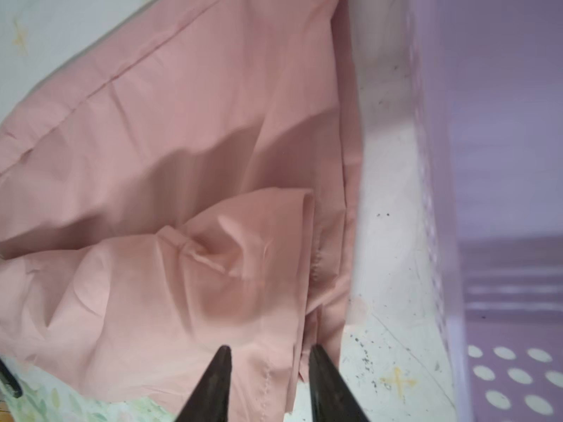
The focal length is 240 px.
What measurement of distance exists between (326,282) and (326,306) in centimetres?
2.0

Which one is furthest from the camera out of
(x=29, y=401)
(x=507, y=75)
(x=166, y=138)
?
(x=29, y=401)

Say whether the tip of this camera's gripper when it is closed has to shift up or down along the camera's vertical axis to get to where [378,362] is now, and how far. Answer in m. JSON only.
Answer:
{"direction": "down", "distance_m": 0.061}

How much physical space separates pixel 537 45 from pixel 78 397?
669 millimetres

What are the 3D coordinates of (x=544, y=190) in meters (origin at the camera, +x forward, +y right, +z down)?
(0.140, 0.145, -0.011)

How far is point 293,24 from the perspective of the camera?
0.16 meters

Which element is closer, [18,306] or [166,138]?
[166,138]

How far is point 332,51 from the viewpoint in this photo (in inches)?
5.88

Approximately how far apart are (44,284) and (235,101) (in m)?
0.25

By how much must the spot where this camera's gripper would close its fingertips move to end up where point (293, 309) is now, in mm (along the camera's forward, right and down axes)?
(43, 12, -1)

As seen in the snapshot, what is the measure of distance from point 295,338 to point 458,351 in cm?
7.8

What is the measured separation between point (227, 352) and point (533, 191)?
0.18m

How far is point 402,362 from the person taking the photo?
185 mm

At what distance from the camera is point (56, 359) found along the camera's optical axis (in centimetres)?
23.2

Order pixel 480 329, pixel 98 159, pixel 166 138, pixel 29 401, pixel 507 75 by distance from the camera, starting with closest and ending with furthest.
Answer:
pixel 507 75 → pixel 480 329 → pixel 166 138 → pixel 98 159 → pixel 29 401

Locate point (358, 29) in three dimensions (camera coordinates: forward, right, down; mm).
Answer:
(154, 46, -104)

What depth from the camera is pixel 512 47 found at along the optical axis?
134 mm

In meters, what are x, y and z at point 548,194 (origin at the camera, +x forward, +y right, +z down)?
(0.139, 0.147, -0.008)

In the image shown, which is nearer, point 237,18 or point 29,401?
point 237,18

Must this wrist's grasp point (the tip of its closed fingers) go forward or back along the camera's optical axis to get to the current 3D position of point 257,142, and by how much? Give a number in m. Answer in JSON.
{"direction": "forward", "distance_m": 0.071}

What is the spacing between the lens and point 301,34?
15.4 cm

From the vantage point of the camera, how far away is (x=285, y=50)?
16.1 centimetres

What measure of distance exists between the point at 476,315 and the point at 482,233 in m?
0.05

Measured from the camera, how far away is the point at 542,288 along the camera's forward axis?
0.15 m

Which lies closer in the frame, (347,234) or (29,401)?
(347,234)

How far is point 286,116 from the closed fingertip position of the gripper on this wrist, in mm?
128

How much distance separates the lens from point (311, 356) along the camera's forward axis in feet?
0.27
